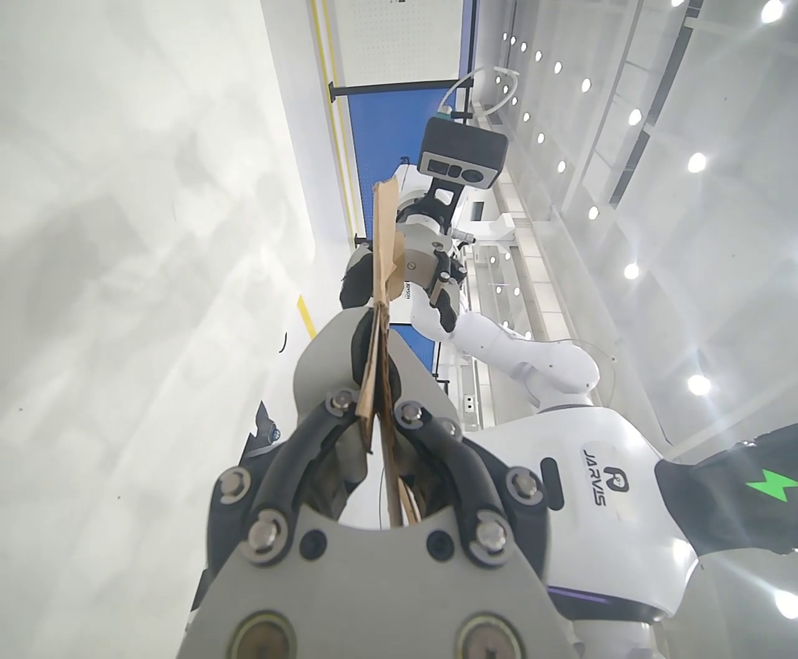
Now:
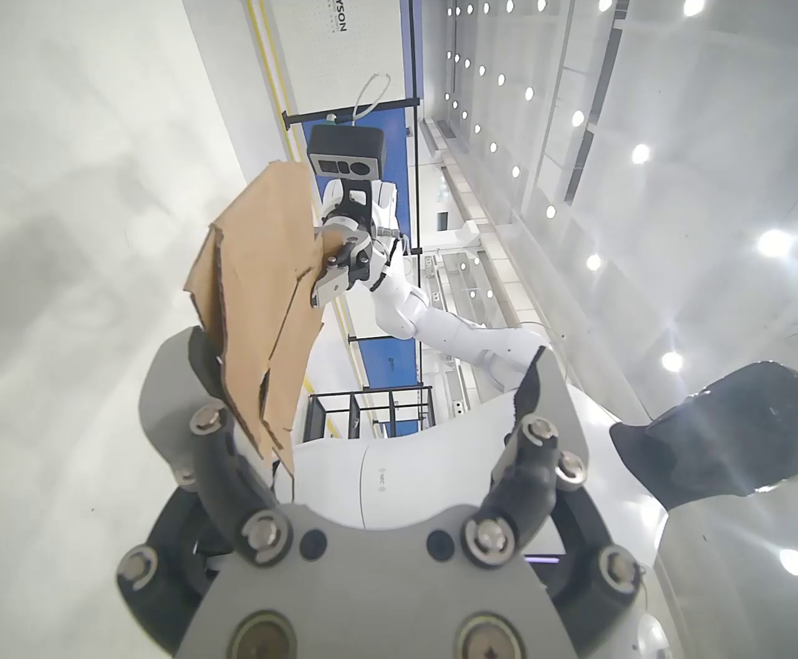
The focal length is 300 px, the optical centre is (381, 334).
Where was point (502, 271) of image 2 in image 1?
[533, 270]
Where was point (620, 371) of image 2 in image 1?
[642, 388]
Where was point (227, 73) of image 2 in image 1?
[276, 38]
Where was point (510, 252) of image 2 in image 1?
[543, 251]
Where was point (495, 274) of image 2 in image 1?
[525, 272]
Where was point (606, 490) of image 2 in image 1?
[643, 531]
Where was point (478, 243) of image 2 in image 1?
[512, 237]
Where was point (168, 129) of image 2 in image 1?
[227, 96]
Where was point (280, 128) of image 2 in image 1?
[325, 99]
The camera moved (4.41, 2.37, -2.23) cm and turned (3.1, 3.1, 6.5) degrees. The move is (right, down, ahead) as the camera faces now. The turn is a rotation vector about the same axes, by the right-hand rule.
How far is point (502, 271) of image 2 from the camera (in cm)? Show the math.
Same point in image 1: (533, 270)
Lens distortion: small
Without the rotation = (533, 270) rotated by (-3.1, -3.1, -6.5) degrees = (505, 273)
Shift in x = 505 - 502 = 3 px, too small to triangulate
Estimated depth: about 587.3 cm
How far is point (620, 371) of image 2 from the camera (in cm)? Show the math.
Same point in image 1: (642, 388)
Lens distortion: too large to triangulate
Estimated depth: about 391.1 cm
